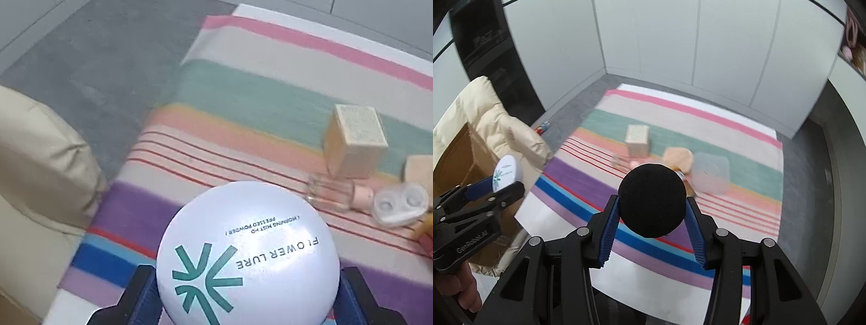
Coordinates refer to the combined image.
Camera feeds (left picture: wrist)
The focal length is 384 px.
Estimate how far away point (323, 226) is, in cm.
11.8
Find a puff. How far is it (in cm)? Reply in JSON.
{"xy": [430, 176], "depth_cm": 36.1}
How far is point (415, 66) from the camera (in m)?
0.492
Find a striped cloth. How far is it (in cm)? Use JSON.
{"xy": [247, 82], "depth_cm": 43.5}
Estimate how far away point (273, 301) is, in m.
0.110
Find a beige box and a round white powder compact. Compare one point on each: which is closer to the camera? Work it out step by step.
Beige box: at (356, 138), depth ≈ 33.1 cm
Round white powder compact: at (247, 270), depth ≈ 11.2 cm
Compare the depths: 11.2 < 33.1
Closer to the camera: round white powder compact
